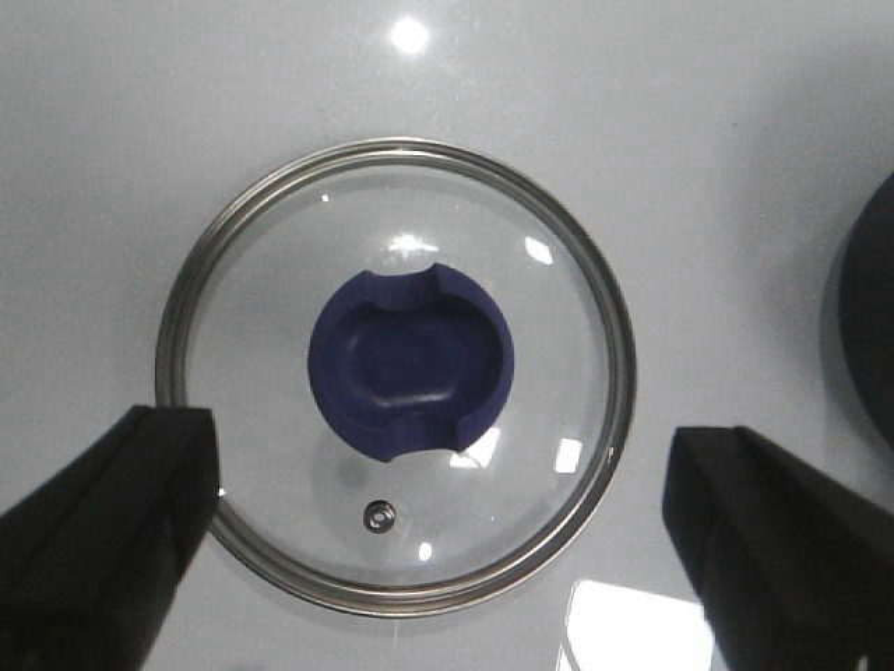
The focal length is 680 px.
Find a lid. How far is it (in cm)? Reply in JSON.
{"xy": [396, 325], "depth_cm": 20.9}
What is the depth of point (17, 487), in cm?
24.0
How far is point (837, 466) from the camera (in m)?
0.265
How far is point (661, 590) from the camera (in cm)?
25.4
